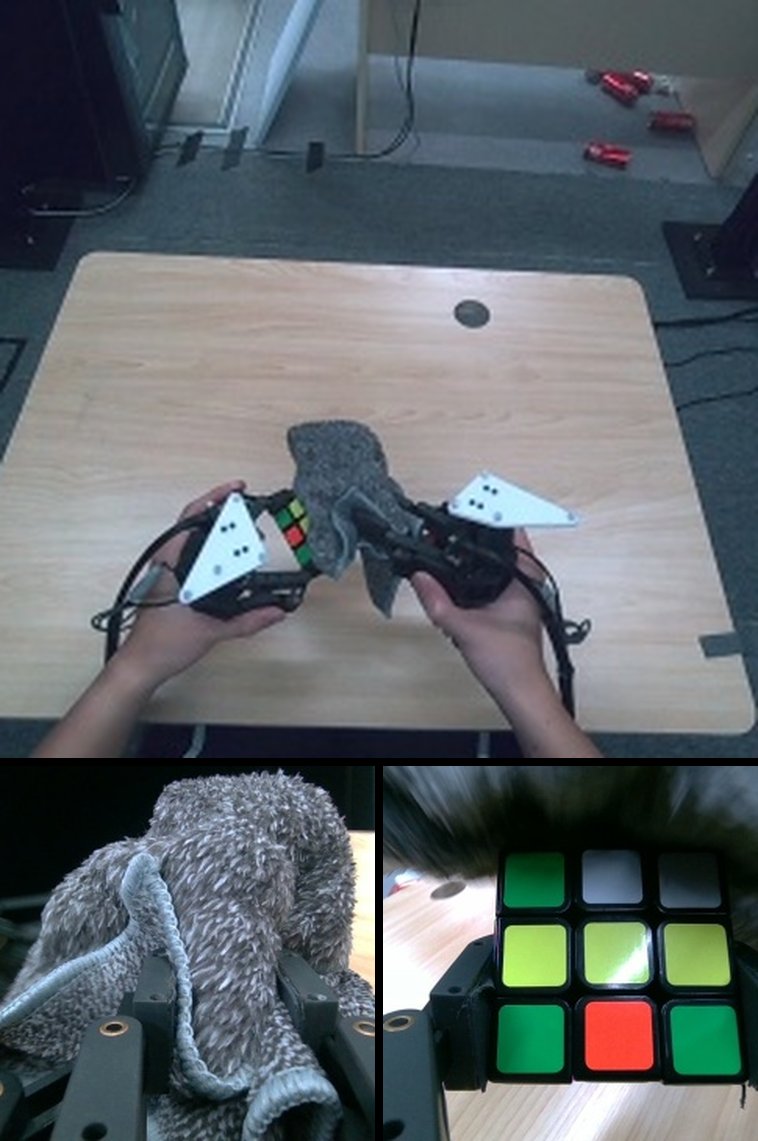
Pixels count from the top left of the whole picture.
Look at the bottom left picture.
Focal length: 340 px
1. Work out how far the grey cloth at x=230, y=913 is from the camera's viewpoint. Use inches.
3.3
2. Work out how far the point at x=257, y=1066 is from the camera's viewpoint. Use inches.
2.9
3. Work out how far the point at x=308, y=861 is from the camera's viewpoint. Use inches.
3.9
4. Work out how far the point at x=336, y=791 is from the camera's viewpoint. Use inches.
48.8
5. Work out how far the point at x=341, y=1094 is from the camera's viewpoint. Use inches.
2.6
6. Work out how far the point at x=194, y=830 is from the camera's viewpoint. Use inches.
3.6
